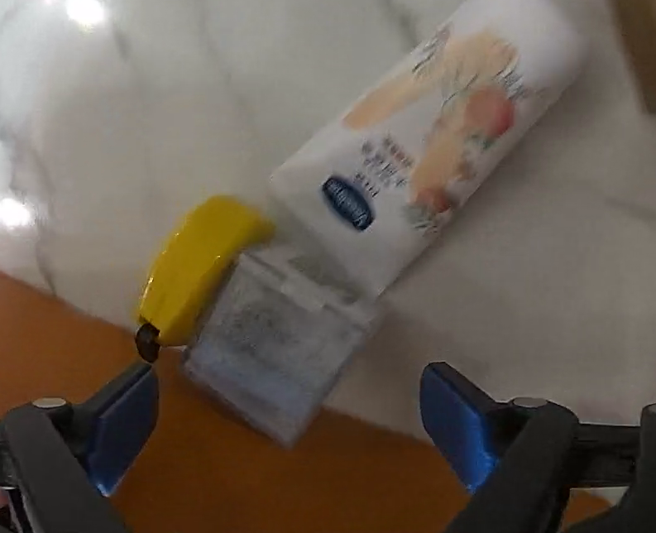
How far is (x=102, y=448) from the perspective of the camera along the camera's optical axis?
10.2 centimetres

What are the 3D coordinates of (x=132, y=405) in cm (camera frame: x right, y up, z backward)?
(-3.9, -2.8, -11.7)

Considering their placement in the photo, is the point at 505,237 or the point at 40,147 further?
the point at 40,147

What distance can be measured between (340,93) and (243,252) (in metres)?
0.07

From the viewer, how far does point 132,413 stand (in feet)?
0.38

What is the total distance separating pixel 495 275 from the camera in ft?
0.66

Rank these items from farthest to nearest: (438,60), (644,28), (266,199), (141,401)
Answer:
(266,199) → (438,60) → (644,28) → (141,401)

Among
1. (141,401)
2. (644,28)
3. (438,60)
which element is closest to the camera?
(141,401)

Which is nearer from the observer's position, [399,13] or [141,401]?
[141,401]

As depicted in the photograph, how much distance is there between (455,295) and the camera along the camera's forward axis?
0.20 metres

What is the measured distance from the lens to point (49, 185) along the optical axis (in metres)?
0.24

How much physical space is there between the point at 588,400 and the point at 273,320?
0.374 feet

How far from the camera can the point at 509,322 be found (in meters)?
0.20

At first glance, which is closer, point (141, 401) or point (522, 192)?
point (141, 401)

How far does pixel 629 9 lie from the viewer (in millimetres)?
165

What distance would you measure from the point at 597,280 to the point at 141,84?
7.12 inches

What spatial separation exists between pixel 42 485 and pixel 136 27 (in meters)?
0.20

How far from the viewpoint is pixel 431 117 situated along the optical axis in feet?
0.60

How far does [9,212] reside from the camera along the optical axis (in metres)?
0.24

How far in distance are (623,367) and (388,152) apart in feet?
0.36

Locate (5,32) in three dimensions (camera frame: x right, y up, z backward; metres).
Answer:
(-0.144, 0.104, -0.236)

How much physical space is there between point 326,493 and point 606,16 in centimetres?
17.6

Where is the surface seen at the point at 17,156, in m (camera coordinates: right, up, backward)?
(-0.133, 0.046, -0.239)
